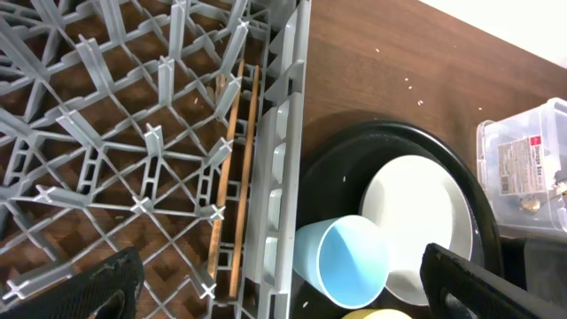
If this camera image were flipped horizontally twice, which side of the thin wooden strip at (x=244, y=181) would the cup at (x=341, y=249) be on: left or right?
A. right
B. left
A
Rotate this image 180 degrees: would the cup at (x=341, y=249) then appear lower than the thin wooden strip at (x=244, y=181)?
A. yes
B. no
B
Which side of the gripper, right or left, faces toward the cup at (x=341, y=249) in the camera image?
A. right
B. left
A
